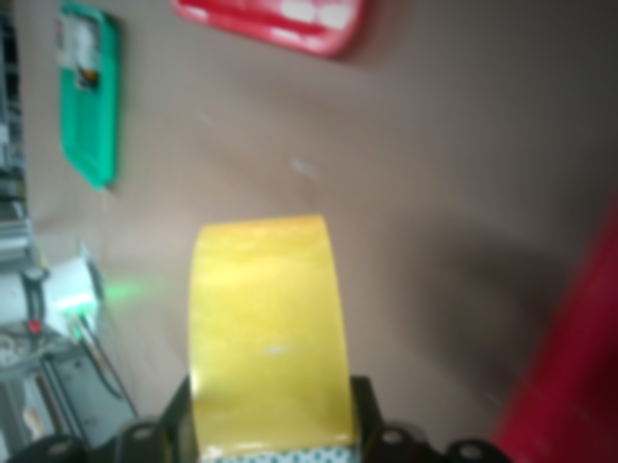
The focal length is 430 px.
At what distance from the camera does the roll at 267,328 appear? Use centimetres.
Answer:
14.0 centimetres
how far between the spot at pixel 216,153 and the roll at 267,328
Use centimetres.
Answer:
47.3 centimetres
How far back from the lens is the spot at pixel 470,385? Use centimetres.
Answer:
34.4 centimetres
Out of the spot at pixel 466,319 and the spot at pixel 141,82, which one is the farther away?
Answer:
the spot at pixel 141,82
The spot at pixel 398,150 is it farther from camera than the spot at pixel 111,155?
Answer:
no
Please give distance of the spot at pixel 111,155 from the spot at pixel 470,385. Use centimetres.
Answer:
77.4 centimetres
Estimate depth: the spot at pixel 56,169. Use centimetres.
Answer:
118.4 centimetres
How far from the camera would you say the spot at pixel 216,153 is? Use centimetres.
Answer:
57.9 centimetres
